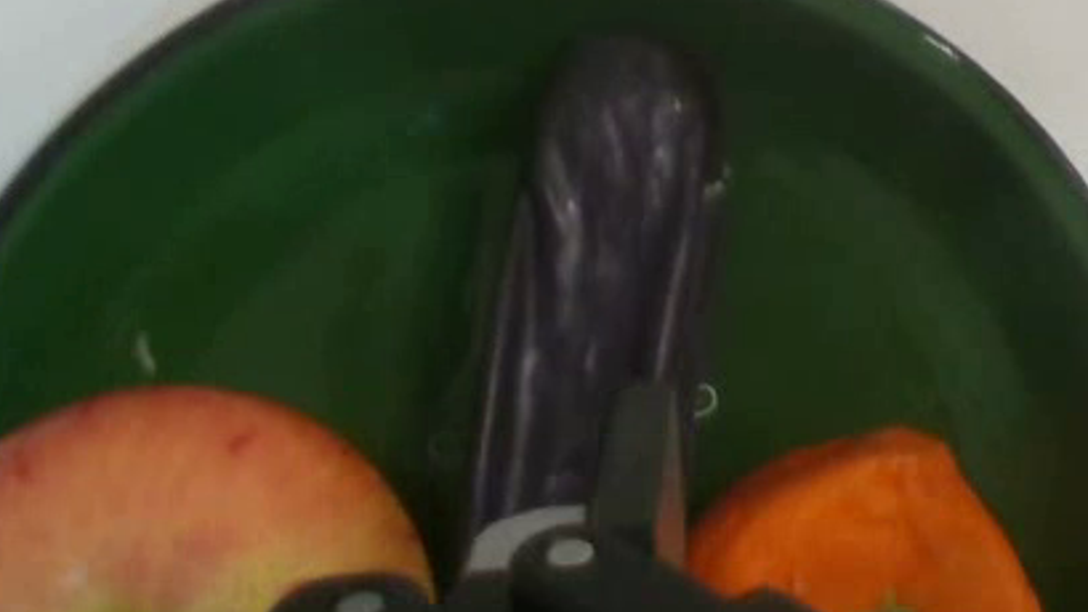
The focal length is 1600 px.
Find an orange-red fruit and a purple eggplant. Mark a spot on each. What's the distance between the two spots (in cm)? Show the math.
Orange-red fruit: at (865, 533), depth ≈ 24.8 cm
Purple eggplant: at (607, 214), depth ≈ 27.1 cm
Difference across the image ≈ 6.4 cm
Depth difference = 27.1 − 24.8 = 2.3 cm
Total distance = √(difference across the image² + depth difference²) = √(6.4² + 2.3²) = 6.8 cm
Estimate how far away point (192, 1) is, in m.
0.32
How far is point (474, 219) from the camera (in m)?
0.30
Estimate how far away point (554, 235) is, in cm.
26.9
